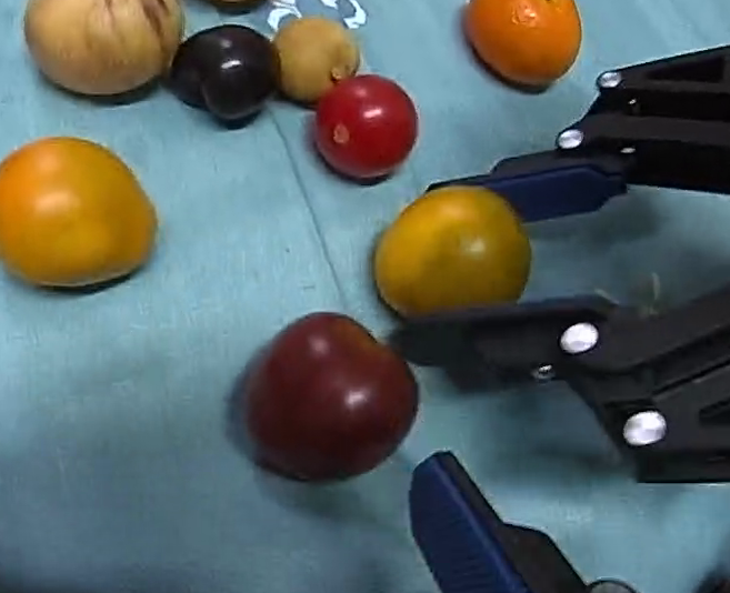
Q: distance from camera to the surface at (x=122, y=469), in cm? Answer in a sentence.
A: Looking through the camera, the surface at (x=122, y=469) is about 15.2 cm away.
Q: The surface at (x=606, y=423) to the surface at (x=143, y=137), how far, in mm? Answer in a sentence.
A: The surface at (x=606, y=423) and the surface at (x=143, y=137) are 143 mm apart.
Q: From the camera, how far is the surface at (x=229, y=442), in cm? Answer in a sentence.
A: Along the camera's viewing axis, the surface at (x=229, y=442) is 16.5 cm out.
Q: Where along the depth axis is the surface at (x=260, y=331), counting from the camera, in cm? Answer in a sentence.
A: The estimated depth of the surface at (x=260, y=331) from the camera is 17.7 cm.
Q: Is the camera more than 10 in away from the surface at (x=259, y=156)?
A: No.
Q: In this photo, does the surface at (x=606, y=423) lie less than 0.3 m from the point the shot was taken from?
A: Yes.
